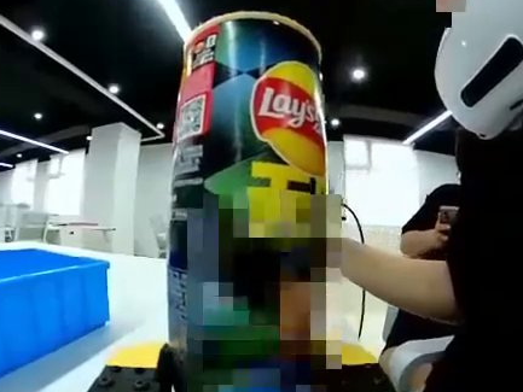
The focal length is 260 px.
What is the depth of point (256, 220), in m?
0.075
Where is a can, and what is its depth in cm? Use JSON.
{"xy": [250, 140], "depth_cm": 7.5}
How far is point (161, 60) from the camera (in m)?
2.596
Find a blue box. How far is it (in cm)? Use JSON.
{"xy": [41, 296], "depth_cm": 15.4}
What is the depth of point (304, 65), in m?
0.082
